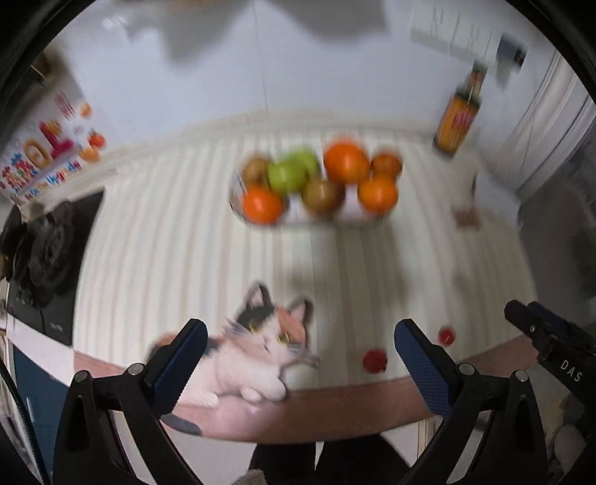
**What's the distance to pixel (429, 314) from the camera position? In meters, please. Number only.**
0.290

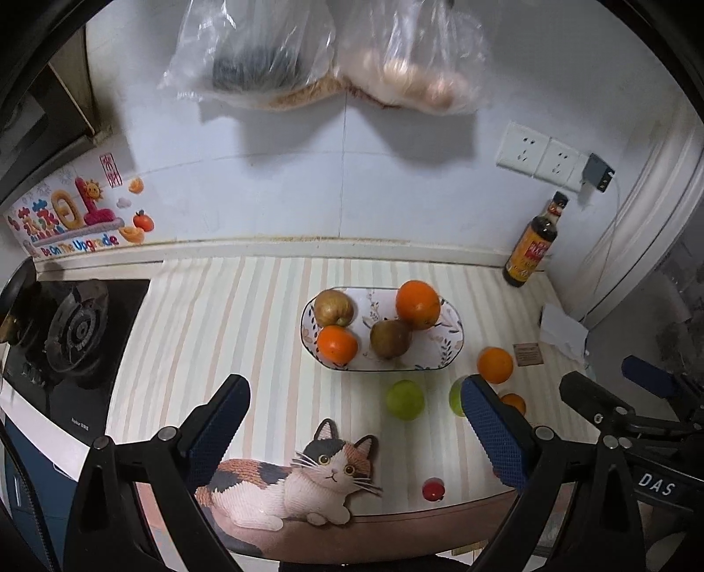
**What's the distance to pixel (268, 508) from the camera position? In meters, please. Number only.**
0.280

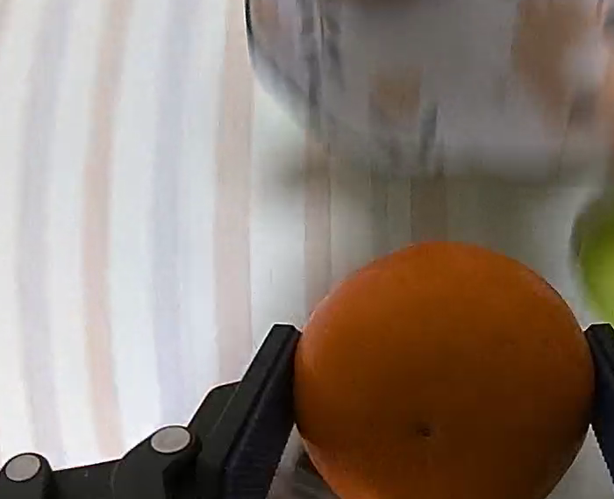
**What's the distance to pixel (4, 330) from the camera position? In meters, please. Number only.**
0.233

